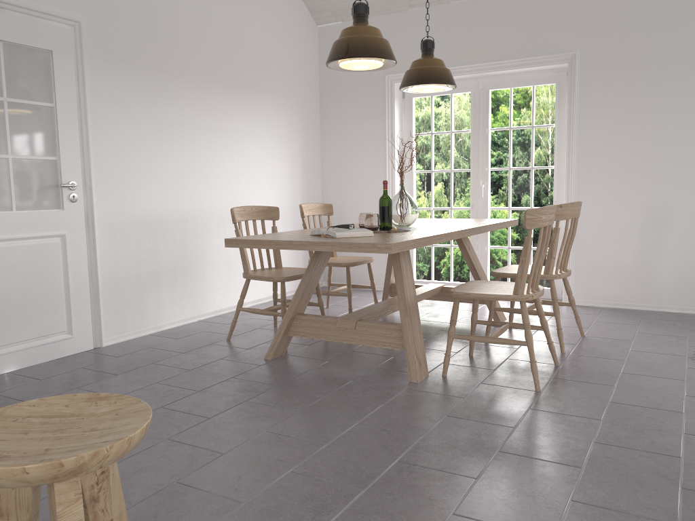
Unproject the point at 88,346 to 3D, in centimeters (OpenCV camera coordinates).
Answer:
(-167, 55, 389)

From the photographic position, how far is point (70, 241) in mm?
3743

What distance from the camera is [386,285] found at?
478cm

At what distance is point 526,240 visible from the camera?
2.95m

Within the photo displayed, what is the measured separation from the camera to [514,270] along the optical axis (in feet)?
12.9

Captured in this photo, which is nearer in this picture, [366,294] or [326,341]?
[326,341]

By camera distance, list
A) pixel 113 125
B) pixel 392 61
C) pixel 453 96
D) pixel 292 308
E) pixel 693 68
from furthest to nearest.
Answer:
pixel 453 96
pixel 693 68
pixel 113 125
pixel 292 308
pixel 392 61

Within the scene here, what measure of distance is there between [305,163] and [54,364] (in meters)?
3.15

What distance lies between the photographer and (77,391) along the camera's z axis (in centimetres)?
306

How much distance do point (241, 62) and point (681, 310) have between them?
4.07 metres

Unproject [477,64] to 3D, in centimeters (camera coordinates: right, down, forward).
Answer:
(114, -172, 527)

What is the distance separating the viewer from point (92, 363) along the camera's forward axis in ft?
11.7

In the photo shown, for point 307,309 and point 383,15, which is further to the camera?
point 383,15

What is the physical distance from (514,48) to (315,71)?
6.47 feet

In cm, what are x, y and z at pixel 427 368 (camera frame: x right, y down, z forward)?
(45, 60, 335)

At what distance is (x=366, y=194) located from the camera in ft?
19.6

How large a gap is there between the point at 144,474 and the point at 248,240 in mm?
1363

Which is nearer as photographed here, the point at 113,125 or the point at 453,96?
the point at 113,125

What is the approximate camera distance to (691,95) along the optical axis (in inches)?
178

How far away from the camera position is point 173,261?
4.48 metres

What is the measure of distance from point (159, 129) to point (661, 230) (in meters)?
3.89

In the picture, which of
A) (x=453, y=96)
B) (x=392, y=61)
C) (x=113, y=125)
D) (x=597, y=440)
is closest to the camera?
(x=597, y=440)

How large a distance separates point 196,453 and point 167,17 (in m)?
3.28
